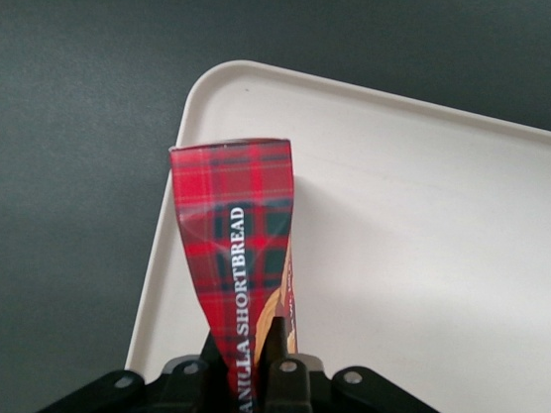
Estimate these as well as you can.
1. With the red cookie box seen at (238, 240) as zero, what's the depth of point (466, 266)?
A: 6.6 centimeters B: 11.7 centimeters
B
2. How far is the cream-beige tray seen at (431, 264) from me, looking through this camera?
A: 24.4 centimeters B: 12.0 centimeters
A
3. Tell me if point (460, 94) is beyond 35 centimeters from the camera.
A: Yes B: No
B
4. the depth at point (96, 51)?
A: 24.5 centimeters B: 41.7 centimeters C: 14.4 centimeters
A
5. distance camera point (114, 257)
A: 24.2 centimeters B: 12.3 centimeters
A
6. In three-dimensional space, how far apart are point (0, 258) and point (64, 232)?
A: 13.6 centimeters B: 4.4 centimeters C: 7.7 centimeters
B
7. How far from the red cookie box seen at (238, 240) is the cream-beige tray seen at (431, 264)?
A: 41.8 centimeters B: 26.2 centimeters C: 16.4 centimeters D: 10.2 centimeters
C
